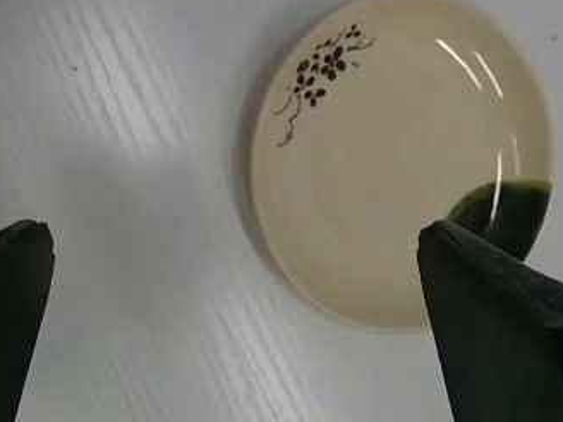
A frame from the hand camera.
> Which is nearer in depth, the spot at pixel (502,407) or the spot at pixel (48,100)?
The spot at pixel (502,407)
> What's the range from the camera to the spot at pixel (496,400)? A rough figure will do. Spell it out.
Four inches
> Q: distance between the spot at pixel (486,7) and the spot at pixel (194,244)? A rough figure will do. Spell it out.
Seven inches
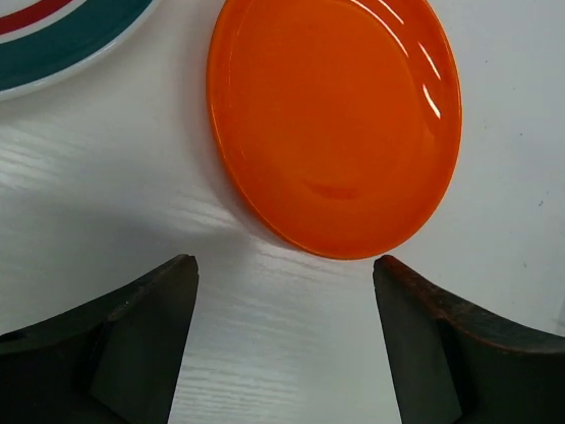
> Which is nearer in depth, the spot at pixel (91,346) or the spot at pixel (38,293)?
The spot at pixel (91,346)
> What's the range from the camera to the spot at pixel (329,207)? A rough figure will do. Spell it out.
Eight inches
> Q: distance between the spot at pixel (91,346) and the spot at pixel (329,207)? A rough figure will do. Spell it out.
Six inches
